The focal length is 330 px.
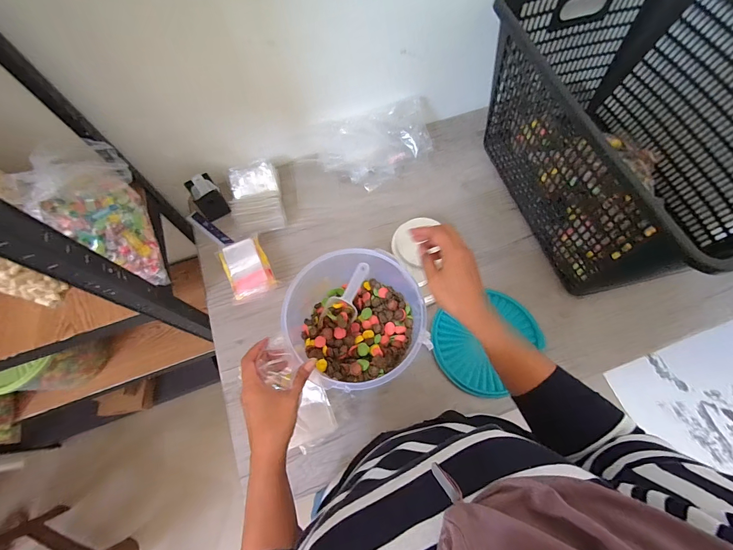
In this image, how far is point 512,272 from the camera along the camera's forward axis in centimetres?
70.4

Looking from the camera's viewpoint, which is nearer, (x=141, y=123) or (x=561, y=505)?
(x=561, y=505)

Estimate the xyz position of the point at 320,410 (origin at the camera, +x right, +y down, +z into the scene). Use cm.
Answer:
(-8.2, 24.1, 58.5)

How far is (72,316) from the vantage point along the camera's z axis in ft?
1.939

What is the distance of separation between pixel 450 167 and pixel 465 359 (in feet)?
1.499

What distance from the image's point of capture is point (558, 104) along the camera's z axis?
1.614 ft

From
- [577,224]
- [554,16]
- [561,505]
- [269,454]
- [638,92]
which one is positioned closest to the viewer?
[561,505]

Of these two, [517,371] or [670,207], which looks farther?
[670,207]

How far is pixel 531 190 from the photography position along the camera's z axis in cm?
65.5

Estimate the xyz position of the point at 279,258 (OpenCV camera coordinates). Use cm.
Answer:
(-18.7, -3.5, 70.9)

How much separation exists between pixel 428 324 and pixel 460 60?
63.4 cm

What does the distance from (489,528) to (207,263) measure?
691 mm

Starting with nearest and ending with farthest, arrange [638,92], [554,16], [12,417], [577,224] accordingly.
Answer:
[577,224]
[554,16]
[638,92]
[12,417]

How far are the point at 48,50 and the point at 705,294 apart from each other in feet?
4.033

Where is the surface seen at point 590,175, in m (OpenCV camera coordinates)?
(0.329, -0.146, 0.485)

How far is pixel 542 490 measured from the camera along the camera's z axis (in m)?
0.213

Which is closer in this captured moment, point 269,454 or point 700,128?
point 269,454

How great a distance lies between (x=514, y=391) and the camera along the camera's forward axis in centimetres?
40.7

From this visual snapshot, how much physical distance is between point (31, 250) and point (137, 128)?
342mm

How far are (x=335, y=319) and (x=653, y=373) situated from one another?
106.2 cm

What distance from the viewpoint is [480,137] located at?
2.665 ft

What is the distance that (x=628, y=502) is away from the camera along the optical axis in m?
0.200

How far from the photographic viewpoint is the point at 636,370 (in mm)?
1071
